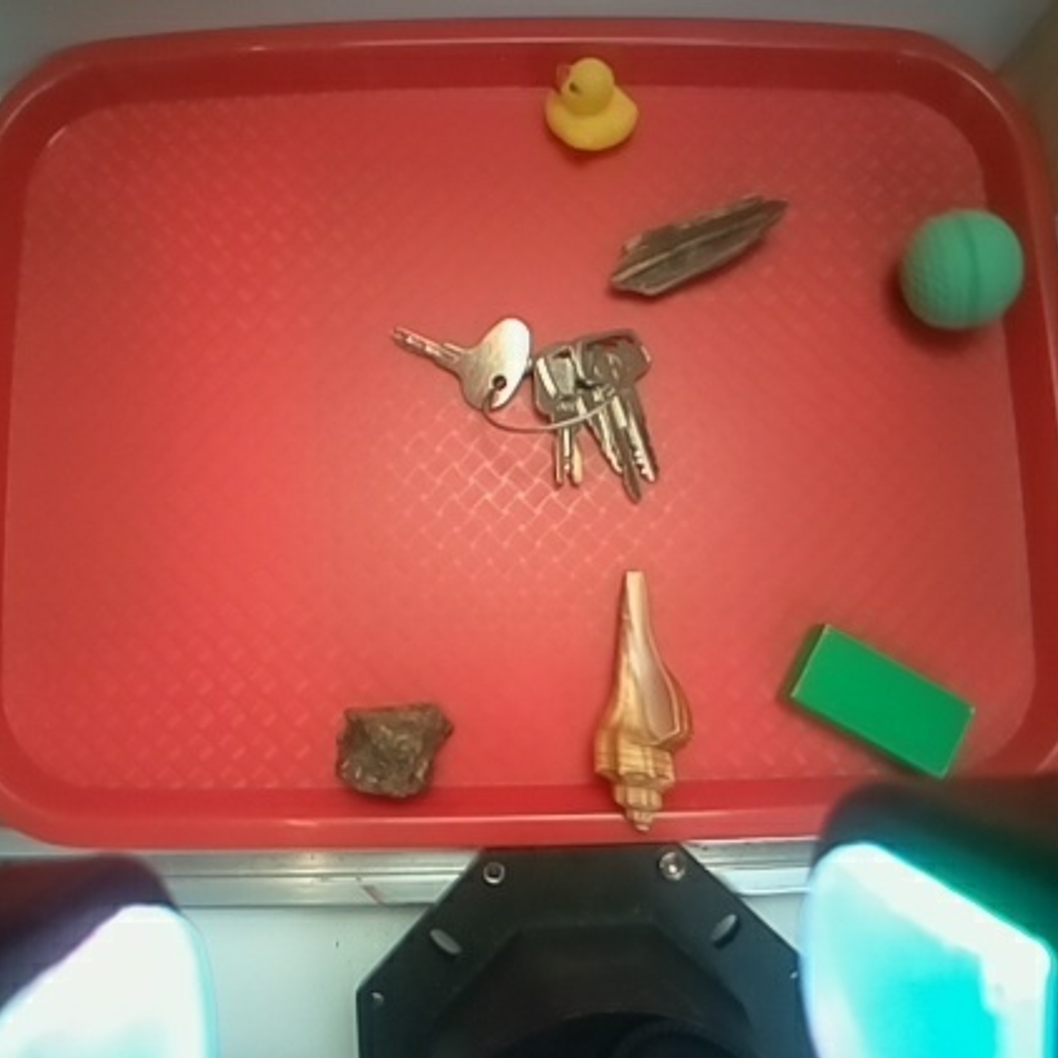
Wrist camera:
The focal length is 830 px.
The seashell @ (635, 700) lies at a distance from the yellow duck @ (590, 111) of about 0.217 m.
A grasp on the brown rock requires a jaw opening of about 0.033 m.
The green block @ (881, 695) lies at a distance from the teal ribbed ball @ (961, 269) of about 0.155 m.
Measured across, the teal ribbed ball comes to 0.044 m.
